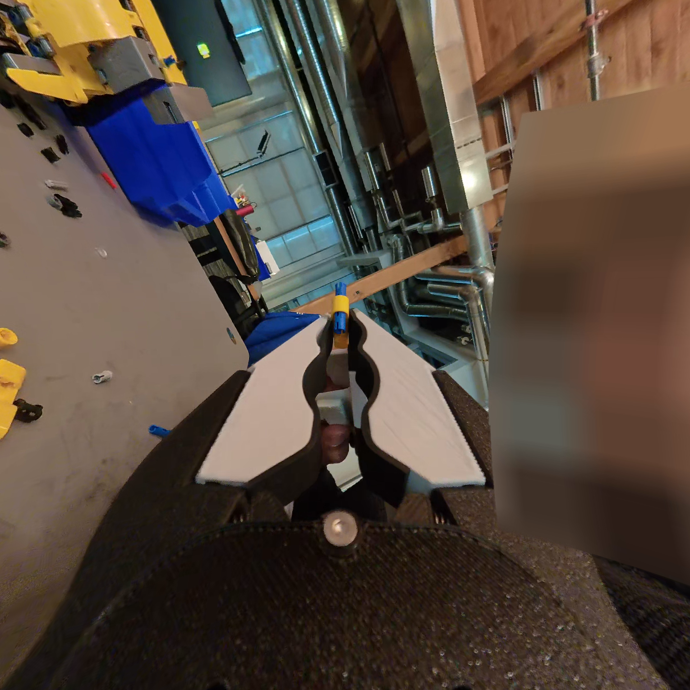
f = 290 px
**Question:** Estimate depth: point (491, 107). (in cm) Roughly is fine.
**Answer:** I'd estimate 275 cm.

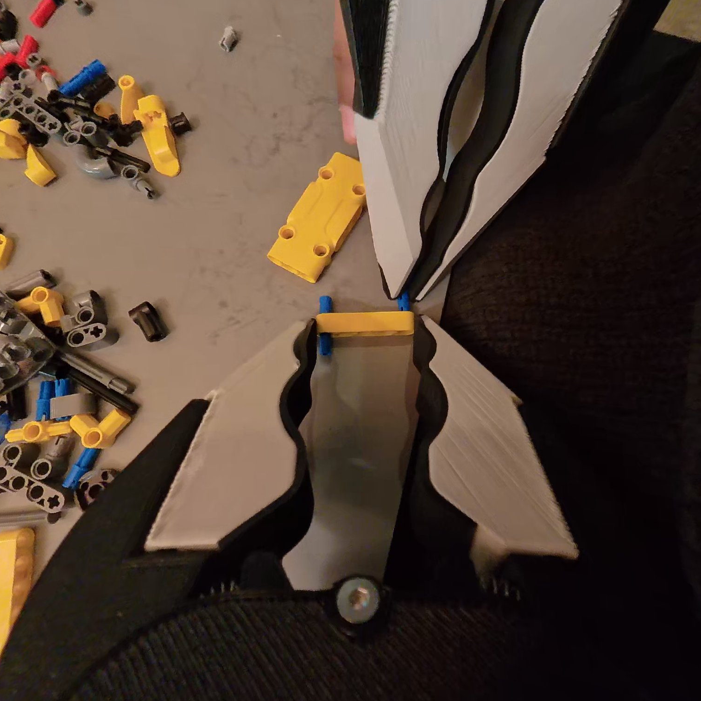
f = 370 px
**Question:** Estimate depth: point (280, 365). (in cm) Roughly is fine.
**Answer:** I'd estimate 11 cm.

